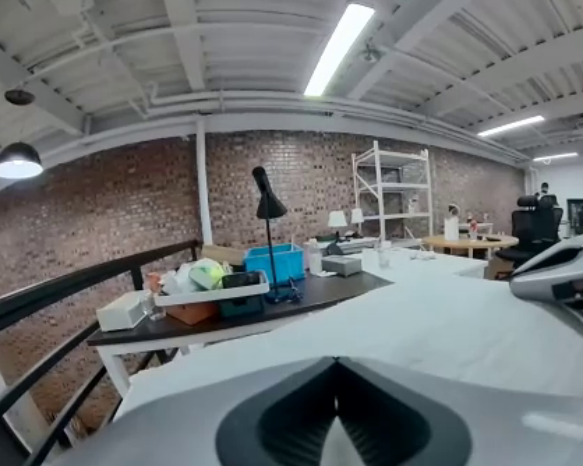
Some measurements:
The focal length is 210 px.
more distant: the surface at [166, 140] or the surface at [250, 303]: the surface at [166, 140]
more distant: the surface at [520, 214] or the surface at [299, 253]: the surface at [520, 214]
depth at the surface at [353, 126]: 3.1 m
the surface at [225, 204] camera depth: 2.8 m
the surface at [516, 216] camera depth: 2.0 m
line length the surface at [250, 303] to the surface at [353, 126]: 3.2 m
